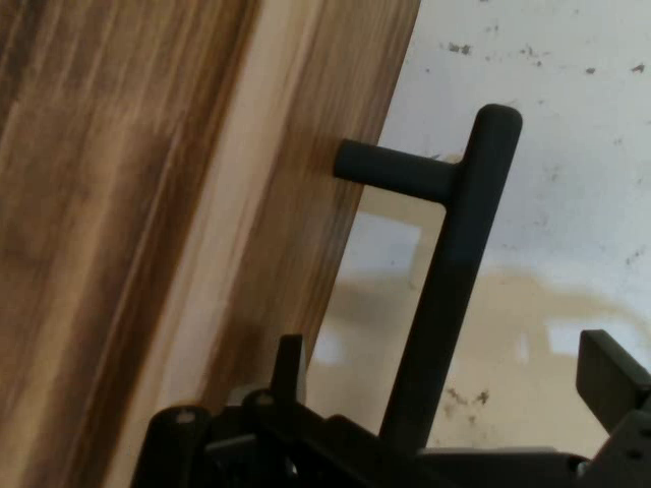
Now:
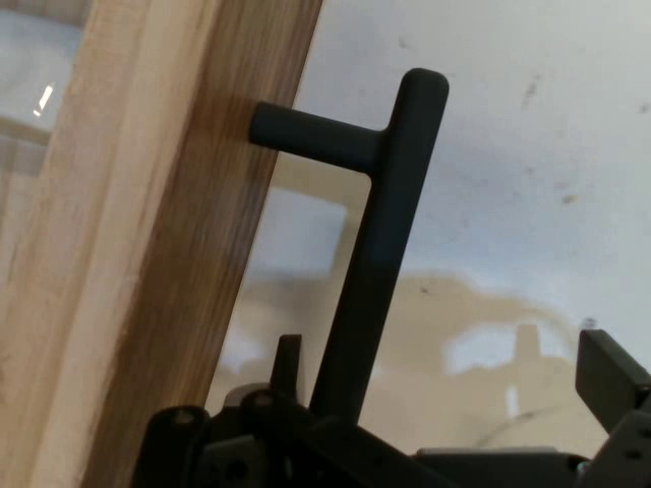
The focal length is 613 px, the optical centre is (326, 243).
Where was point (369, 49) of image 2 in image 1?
out of view
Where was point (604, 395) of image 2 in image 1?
on the gripper
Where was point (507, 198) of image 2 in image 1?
out of view
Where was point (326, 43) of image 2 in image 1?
out of view
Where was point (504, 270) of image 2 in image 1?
out of view
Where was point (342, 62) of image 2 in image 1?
out of view
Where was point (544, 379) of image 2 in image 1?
out of view
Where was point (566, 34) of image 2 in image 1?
out of view
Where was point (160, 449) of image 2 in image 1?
on the gripper
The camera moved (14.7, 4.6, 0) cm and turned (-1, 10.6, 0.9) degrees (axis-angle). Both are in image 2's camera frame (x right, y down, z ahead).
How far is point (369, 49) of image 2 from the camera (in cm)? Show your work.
Match in image 1: out of view, so can't triangulate
Depth: about 25.8 cm
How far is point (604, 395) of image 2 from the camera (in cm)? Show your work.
Match in image 1: it moves with the camera, so can't triangulate
Depth: about 15.4 cm
